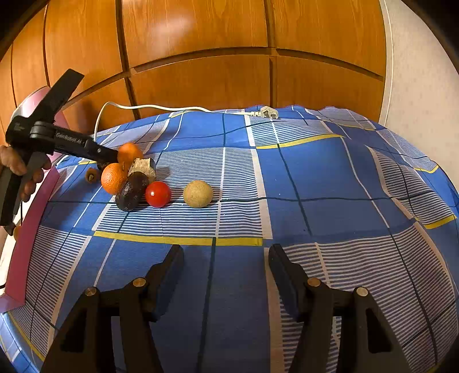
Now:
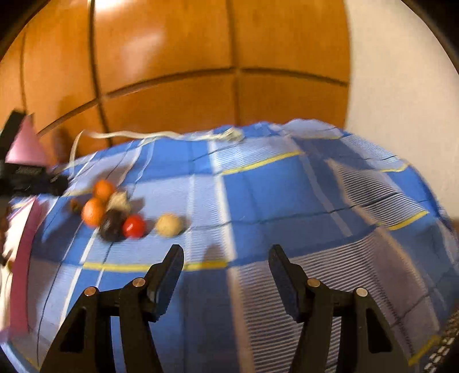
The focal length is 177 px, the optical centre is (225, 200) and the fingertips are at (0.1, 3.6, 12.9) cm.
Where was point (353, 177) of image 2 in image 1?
[391, 168]
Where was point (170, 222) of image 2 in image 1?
[199, 192]
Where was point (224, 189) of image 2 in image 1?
[259, 164]
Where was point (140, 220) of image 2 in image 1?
[164, 188]
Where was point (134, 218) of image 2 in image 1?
[158, 186]
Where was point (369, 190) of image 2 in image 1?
[405, 183]
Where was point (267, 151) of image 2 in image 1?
[304, 130]
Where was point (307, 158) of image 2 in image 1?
[345, 143]
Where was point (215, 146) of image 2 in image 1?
[250, 121]
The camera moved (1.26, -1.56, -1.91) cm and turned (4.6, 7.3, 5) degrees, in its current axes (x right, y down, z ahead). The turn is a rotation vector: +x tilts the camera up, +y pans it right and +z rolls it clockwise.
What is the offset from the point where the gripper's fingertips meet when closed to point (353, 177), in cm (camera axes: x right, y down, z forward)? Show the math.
In image 1: (391, 168)
Lens distortion: too large to triangulate
Depth by eye ≈ 20.7 cm
Right of the camera ≈ 18.6 cm
Down from the camera ≈ -3.3 cm
Offset = (right, down, depth) - fingertips = (18.6, -3.3, 20.7) - (0.1, 3.6, 12.9) = (18.5, -6.9, 7.8) cm
Between the fingers? no
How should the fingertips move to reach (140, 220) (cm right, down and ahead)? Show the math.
In image 1: (164, 188)
Lens distortion: too large to triangulate
Depth by eye ≈ 17.5 cm
Right of the camera ≈ -9.3 cm
Down from the camera ≈ 2.1 cm
Offset = (right, down, depth) - fingertips = (-9.3, 2.1, 17.5) - (0.1, 3.6, 12.9) = (-9.4, -1.5, 4.6) cm
Between the fingers? no
